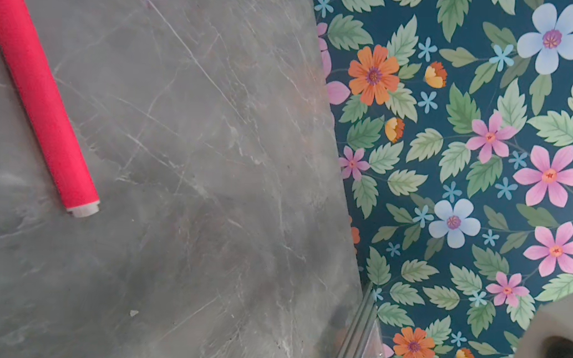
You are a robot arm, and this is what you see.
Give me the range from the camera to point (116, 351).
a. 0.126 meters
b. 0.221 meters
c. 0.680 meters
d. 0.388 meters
b. 0.221 meters
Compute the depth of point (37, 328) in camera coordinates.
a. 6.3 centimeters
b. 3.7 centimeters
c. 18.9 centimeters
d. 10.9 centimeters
c. 18.9 centimeters
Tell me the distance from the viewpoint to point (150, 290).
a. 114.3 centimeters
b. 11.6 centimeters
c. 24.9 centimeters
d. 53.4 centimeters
c. 24.9 centimeters
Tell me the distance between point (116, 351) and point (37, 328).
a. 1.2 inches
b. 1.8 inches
b. 1.8 inches
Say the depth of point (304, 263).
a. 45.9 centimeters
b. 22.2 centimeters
a. 45.9 centimeters
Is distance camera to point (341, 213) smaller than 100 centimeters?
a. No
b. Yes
b. Yes
